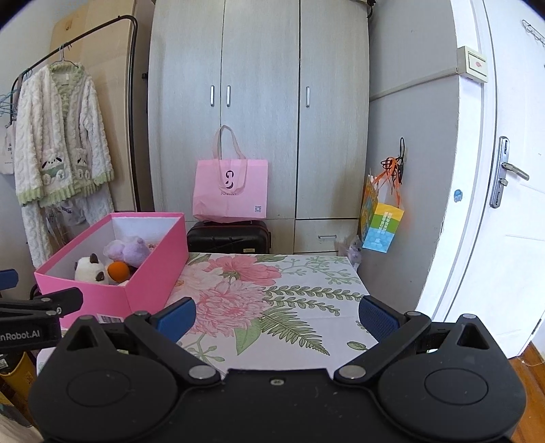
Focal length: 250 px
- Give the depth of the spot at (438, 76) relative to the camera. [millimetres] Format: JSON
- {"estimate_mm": 520}
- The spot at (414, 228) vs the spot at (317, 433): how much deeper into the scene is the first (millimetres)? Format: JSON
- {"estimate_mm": 725}
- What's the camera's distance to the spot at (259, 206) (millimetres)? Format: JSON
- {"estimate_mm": 1041}
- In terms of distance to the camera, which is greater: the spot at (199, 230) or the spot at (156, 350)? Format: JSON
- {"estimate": "spot at (199, 230)"}
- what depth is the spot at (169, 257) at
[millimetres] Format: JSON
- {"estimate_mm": 437}
